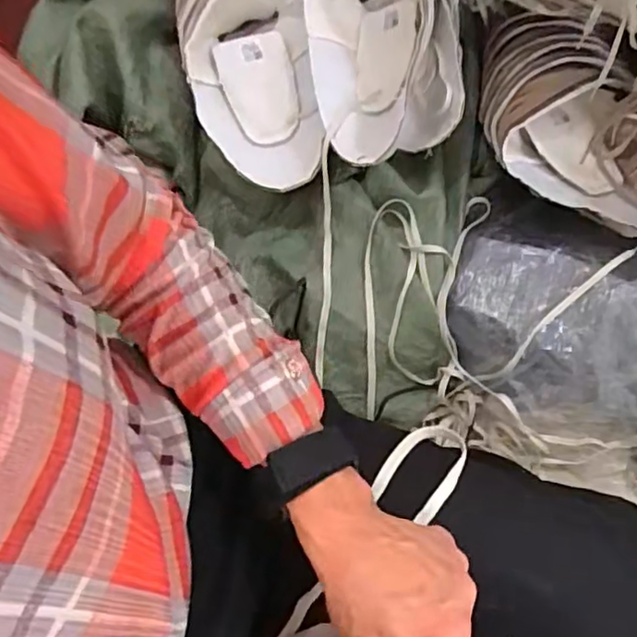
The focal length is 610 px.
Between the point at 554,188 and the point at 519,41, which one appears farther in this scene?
the point at 519,41

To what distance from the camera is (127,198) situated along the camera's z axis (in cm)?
30.5

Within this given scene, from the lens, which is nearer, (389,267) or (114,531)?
(114,531)

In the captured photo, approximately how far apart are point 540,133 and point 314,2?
29.4 cm

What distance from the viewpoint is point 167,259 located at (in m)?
0.335

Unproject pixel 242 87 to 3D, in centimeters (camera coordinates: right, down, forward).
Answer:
(-8.2, -26.8, 72.6)

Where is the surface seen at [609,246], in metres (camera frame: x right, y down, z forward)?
(0.325, -0.080, 0.637)

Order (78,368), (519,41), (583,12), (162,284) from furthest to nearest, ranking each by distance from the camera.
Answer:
1. (519,41)
2. (583,12)
3. (162,284)
4. (78,368)

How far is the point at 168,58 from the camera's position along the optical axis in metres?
0.778

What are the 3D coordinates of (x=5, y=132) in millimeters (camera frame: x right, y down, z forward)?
(-107, -65, 232)

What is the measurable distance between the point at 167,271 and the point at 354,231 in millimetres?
407

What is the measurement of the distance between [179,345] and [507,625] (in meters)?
0.252

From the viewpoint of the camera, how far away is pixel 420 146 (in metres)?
0.668

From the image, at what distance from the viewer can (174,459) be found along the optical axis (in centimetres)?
34.1

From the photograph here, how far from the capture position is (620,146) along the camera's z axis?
0.625m

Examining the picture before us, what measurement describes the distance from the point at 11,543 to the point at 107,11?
0.710 meters

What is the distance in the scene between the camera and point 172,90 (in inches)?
30.18

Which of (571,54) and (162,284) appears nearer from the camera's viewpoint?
(162,284)

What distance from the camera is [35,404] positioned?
19.1 centimetres

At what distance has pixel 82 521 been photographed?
207mm

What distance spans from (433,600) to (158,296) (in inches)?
8.26

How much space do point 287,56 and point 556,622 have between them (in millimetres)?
642

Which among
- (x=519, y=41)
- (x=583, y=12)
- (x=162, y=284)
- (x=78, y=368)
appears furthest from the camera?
(x=519, y=41)
